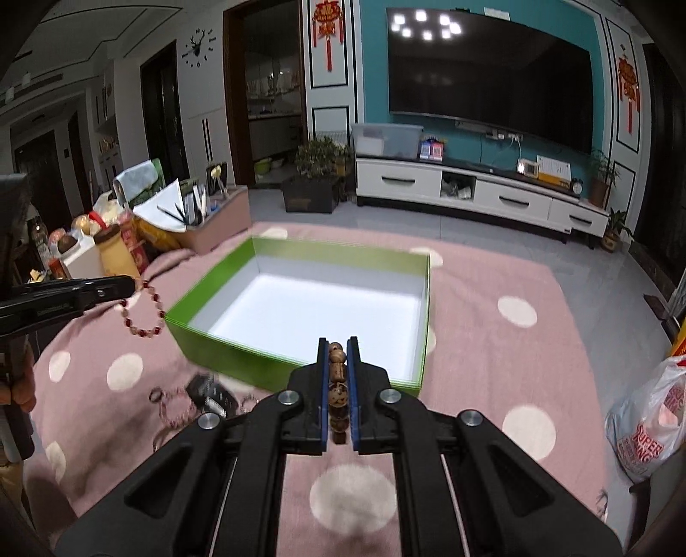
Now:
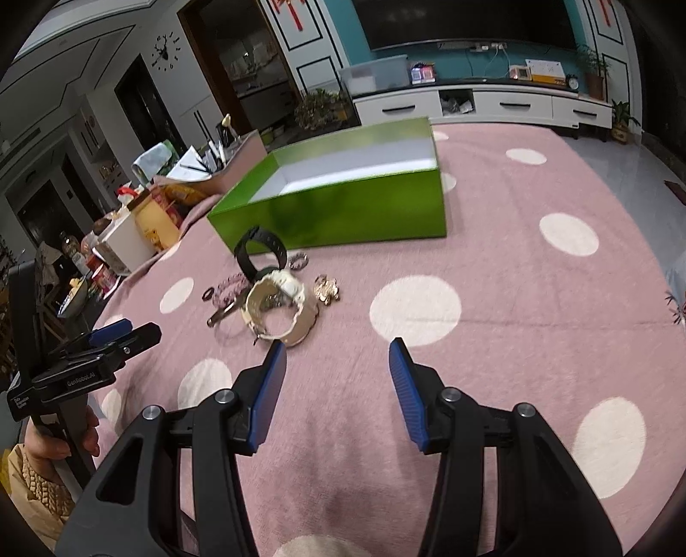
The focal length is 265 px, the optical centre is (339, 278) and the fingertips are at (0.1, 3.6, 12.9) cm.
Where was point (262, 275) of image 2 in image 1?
[209, 409]
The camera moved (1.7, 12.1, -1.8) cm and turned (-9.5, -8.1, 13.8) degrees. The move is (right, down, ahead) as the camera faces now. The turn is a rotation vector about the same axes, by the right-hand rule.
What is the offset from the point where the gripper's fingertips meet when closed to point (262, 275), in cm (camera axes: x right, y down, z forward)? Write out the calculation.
Match in image 1: (209, 409)
Lens distortion: too large to triangulate
Depth by eye ≈ 28.3 cm
Right of the camera ≈ -8.5 cm
Down from the camera ≈ -0.3 cm
Offset = (right, down, depth) - fingertips = (-8.5, -0.3, 28.3) - (0.1, 3.6, 12.9) = (-8.6, -3.9, 15.4) cm
Between the fingers? no
